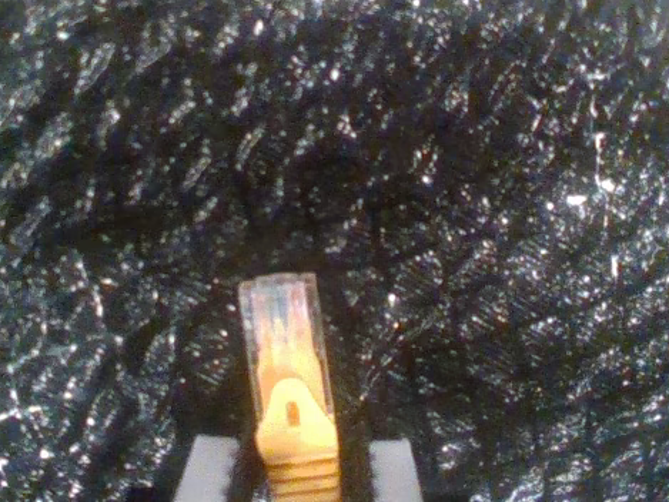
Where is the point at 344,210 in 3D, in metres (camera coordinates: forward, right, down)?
(0.137, 0.002, -0.006)

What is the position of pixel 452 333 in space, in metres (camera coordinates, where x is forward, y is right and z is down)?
(0.146, 0.020, 0.014)

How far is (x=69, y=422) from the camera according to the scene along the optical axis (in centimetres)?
14.4

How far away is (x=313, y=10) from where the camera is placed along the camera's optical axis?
126mm

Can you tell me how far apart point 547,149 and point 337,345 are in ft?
0.15

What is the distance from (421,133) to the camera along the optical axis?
0.13 metres

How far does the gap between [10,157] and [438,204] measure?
0.214ft

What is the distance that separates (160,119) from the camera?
12.9 cm

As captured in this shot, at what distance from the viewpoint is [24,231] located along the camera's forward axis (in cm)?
13.2

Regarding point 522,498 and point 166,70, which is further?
point 522,498

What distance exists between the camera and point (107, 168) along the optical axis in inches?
5.12

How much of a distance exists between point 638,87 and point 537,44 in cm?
1.8

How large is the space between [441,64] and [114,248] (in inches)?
2.25

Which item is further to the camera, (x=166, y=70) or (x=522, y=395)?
(x=522, y=395)

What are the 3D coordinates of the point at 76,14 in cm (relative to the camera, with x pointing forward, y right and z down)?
(12.2, -3.6, -3.3)

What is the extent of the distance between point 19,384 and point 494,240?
0.264 feet

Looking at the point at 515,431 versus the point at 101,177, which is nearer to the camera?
the point at 101,177

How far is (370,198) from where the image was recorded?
0.14 m

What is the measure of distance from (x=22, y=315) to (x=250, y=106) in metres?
0.05

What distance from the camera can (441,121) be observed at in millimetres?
134

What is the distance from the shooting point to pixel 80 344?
0.459ft
